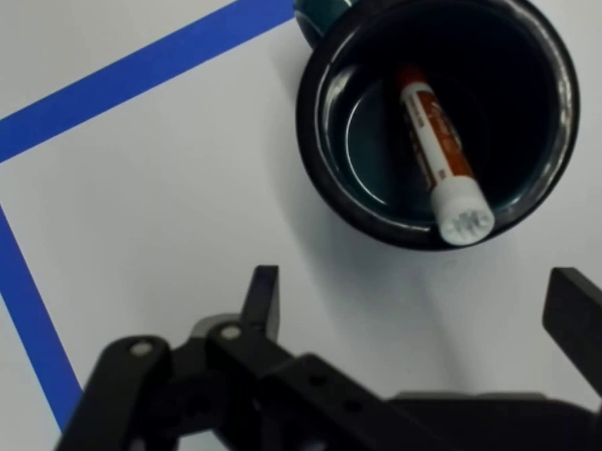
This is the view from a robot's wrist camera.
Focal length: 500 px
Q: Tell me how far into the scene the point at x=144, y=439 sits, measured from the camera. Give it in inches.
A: about 3.5 in
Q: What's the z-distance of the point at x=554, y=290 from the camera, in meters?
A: about 0.152 m
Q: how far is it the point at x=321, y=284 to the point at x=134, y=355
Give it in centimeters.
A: about 18.1 cm
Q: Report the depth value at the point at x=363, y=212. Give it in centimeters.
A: about 18.6 cm
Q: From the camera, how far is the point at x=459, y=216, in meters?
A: about 0.166 m
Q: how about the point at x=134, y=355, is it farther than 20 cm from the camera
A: no
